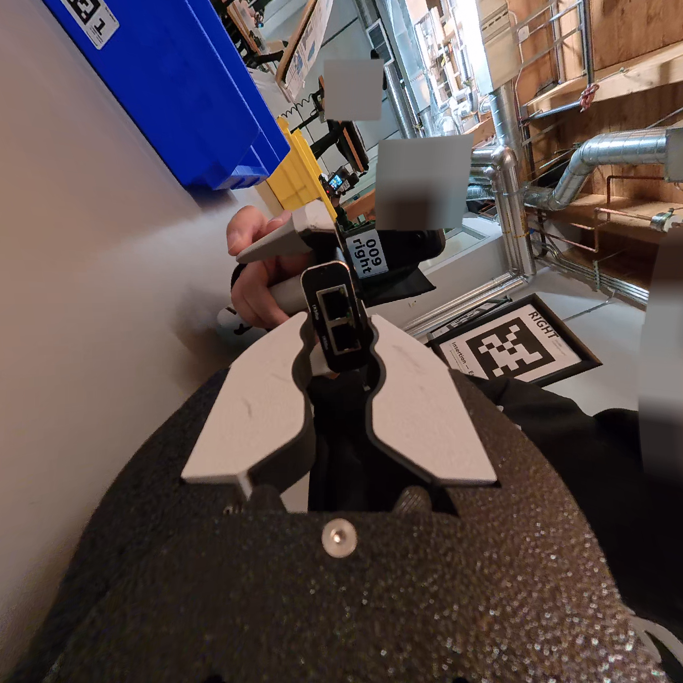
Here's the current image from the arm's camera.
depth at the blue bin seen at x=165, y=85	25.6 centimeters
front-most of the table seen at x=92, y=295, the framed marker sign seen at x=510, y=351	the table
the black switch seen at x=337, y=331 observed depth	13.2 centimeters
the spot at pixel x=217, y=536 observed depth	4.9 centimeters
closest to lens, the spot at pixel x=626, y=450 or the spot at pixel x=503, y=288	the spot at pixel x=626, y=450
